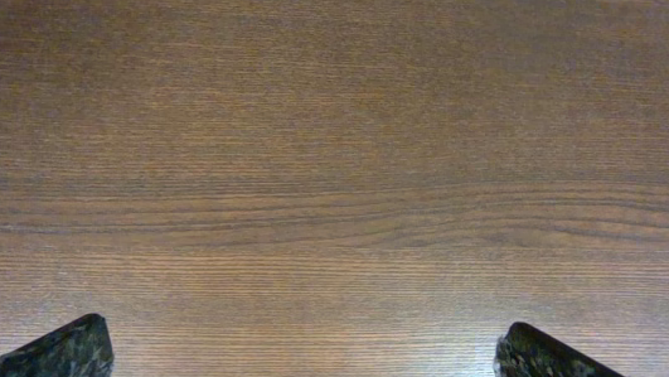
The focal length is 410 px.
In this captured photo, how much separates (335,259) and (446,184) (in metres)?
0.088

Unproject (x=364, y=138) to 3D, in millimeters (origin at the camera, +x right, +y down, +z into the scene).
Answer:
(19, -33, 270)

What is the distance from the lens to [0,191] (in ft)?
0.790

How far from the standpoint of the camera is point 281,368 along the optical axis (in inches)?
10.11

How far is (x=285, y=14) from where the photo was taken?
26.7cm

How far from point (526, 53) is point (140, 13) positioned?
257mm

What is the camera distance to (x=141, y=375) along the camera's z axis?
0.808 feet

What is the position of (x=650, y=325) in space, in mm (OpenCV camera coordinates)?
(217, 95, 288)

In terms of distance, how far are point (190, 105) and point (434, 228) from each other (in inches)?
6.95

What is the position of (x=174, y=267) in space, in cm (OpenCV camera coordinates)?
(-10.1, 5.0, 25.1)

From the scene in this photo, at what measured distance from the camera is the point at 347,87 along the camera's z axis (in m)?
0.270

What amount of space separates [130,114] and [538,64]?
273 millimetres

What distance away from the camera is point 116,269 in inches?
9.73

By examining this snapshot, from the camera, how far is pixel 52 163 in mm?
245

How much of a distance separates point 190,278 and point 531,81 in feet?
0.856

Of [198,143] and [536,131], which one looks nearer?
[198,143]

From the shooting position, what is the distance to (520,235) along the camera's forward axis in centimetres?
27.9

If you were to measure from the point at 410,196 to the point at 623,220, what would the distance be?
151 mm

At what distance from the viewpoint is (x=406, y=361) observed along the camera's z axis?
0.266 m

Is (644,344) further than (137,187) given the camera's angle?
Yes

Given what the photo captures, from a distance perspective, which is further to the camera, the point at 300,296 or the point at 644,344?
the point at 644,344
